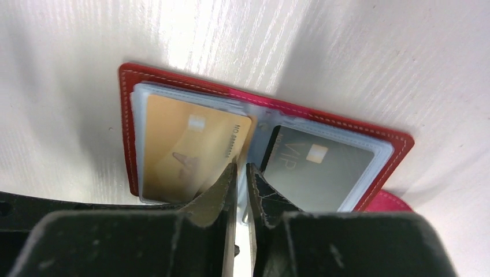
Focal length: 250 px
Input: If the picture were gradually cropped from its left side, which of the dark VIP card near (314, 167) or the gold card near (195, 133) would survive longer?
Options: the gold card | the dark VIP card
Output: the dark VIP card
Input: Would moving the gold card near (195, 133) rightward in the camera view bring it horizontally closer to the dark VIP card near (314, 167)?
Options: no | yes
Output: yes
